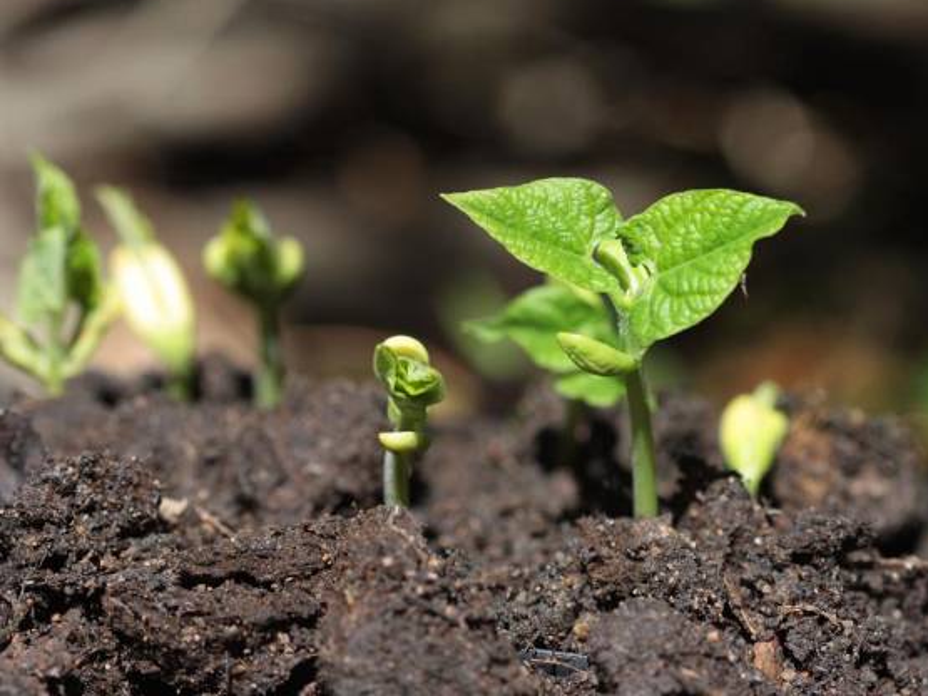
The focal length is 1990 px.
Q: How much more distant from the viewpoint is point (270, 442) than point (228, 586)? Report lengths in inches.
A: That's about 4.3 inches.
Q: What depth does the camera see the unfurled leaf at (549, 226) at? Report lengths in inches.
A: The unfurled leaf at (549, 226) sits about 19.9 inches away.
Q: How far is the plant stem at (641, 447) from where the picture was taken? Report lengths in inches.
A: Approximately 20.9 inches.
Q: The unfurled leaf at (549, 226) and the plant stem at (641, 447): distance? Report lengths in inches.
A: Looks like 2.7 inches.
